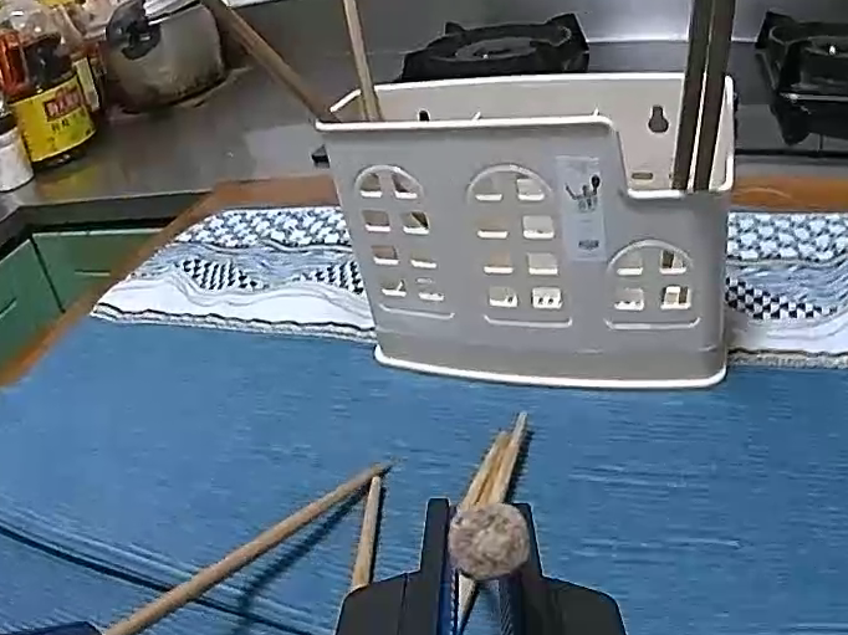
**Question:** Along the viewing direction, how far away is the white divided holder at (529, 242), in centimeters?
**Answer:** 34.9 cm

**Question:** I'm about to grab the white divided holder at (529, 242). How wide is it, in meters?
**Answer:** 0.183 m

